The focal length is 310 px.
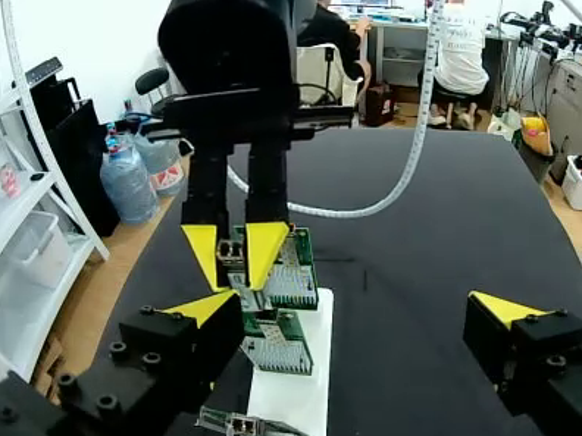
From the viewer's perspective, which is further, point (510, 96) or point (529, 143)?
point (510, 96)

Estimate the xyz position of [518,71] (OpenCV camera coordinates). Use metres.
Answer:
(1.764, -1.152, 1.753)

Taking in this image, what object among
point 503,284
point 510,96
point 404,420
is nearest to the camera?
point 404,420

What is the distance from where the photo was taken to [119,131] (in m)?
1.681

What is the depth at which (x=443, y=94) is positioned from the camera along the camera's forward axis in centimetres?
180.7

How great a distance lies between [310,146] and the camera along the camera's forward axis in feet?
2.053

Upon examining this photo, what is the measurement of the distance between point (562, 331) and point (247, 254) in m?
0.143

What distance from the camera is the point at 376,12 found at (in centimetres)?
205.2

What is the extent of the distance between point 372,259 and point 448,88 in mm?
1823

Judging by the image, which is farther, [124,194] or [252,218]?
[124,194]

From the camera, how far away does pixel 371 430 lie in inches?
9.69

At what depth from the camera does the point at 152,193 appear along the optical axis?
1.666 meters

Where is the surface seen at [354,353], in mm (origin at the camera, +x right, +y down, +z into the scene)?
(64, 150, 313)

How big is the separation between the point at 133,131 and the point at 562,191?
8.956 feet

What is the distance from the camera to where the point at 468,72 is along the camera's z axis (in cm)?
157.0

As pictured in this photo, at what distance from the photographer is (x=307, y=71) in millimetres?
1580

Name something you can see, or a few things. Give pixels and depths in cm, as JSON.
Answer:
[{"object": "green boards", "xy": [291, 278], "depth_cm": 29.6}]

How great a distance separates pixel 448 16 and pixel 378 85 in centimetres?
78.0
